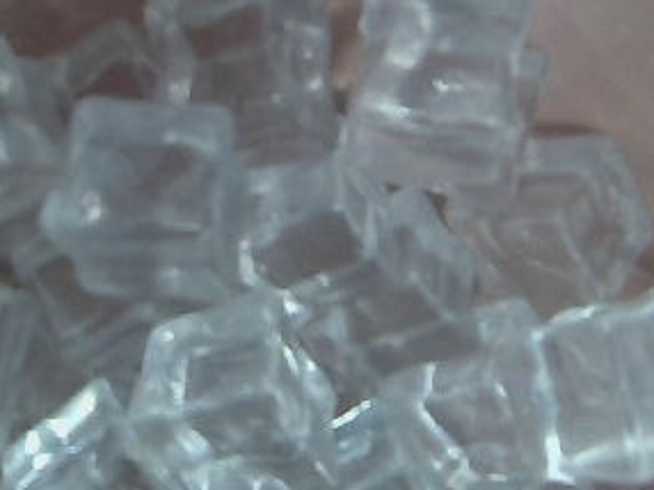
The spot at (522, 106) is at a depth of 0.15 m.
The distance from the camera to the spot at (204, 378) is 0.15 m.
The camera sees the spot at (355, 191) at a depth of 0.15 m.
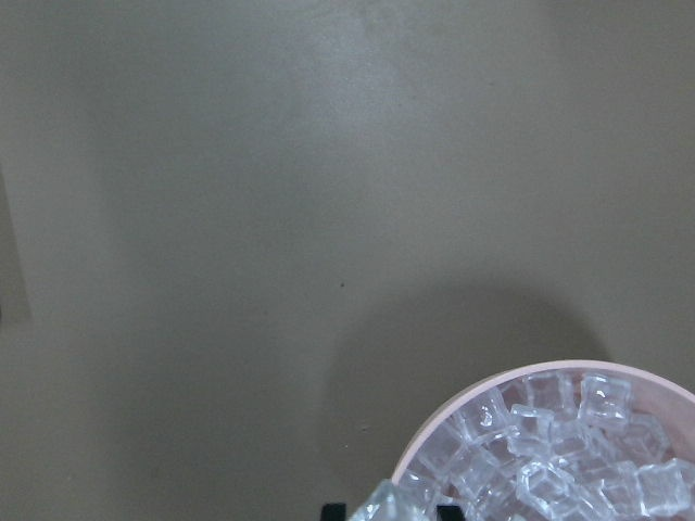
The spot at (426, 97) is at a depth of 0.35 m.
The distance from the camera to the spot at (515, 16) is 0.35 m.
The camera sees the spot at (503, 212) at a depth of 0.34 m.
